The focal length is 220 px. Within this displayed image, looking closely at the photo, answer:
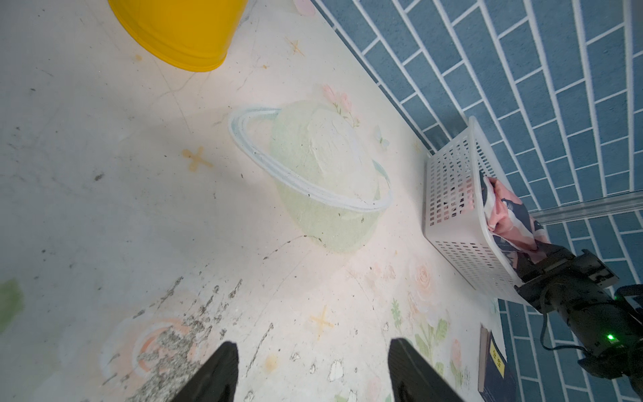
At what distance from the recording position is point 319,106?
0.309 meters

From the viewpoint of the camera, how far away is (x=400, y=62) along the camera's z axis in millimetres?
406

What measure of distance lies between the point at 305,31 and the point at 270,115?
169mm

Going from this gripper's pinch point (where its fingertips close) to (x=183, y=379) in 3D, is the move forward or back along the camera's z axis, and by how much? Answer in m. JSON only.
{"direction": "forward", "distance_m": 0.055}

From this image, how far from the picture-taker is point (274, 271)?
212 mm

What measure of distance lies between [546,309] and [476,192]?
0.626 ft

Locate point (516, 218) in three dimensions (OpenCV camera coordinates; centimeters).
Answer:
(34.0, 1.2, 37.9)

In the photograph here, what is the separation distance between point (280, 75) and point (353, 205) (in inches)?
7.05

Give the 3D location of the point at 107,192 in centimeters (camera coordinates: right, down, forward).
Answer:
(-13.6, -1.2, 14.7)

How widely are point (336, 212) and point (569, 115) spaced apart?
0.514 metres

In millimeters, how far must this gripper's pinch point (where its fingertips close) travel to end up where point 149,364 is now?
122

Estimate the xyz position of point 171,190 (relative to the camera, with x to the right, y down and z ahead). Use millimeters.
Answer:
(-110, -14, 170)

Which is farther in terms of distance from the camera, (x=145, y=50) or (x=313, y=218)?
(x=313, y=218)

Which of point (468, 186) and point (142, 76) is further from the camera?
point (468, 186)

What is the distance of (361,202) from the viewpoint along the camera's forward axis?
322mm

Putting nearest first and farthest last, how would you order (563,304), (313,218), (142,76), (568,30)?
(142,76) → (313,218) → (563,304) → (568,30)

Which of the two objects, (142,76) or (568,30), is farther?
(568,30)

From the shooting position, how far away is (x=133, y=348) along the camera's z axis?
0.455ft

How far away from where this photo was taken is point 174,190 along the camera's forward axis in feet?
0.565

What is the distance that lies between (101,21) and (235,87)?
9.9 centimetres

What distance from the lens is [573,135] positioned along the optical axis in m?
0.463

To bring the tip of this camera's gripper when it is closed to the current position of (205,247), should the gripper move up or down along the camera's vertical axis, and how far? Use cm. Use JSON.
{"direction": "up", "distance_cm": 2.4}

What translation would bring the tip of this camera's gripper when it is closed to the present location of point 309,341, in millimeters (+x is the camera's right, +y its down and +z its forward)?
(-6, 69, 124)

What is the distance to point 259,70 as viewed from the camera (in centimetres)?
25.3

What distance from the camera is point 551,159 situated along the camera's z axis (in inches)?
20.53

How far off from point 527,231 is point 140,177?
0.531 m

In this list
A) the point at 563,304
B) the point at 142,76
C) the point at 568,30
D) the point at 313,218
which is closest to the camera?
the point at 142,76
